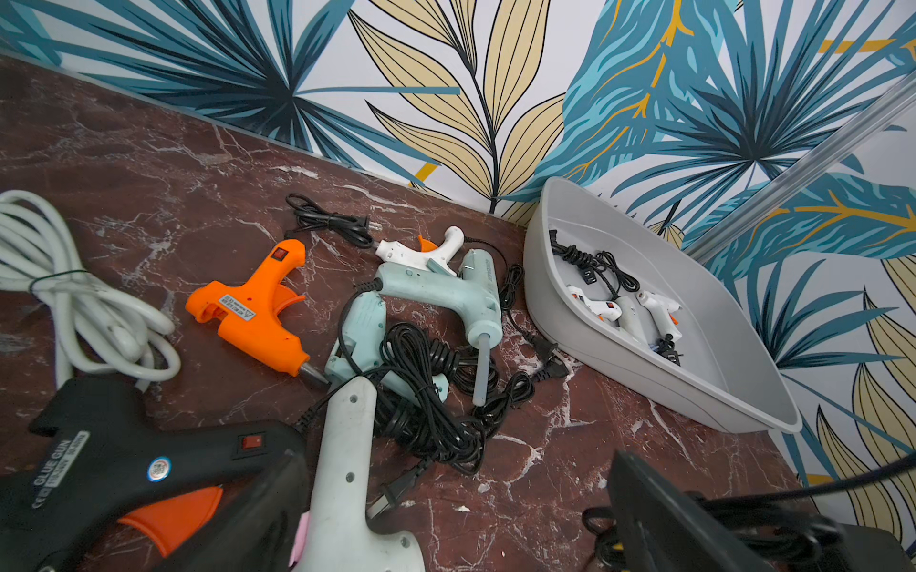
- Find the gripper displacement, left-right and up-down in the camera view, that aligns it with the black gun at x=98, y=466.
- 7.7 inches to the left / 2.9 inches down
- Find the gripper displacement, left-right and up-down in the camera view, that aligns it with the off-white gun at x=347, y=471.
- 3.0 inches to the left / 4.7 inches down
- Please estimate how far the black gun at x=98, y=466 lies ahead of the gripper tips along its pointing axis.
- 2.0 inches
- gripper pushed 4.7 inches where it points... still short of the off-white gun at x=347, y=471? Answer yes or no.
- no
